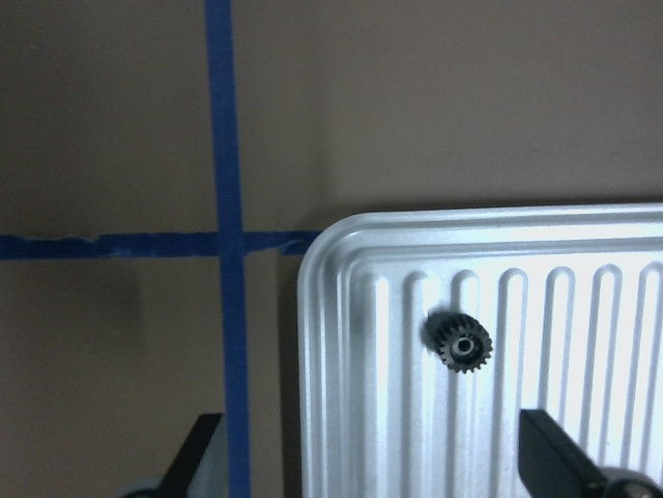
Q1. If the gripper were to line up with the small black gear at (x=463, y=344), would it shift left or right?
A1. right

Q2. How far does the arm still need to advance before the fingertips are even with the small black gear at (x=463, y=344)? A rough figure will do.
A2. 0.04 m

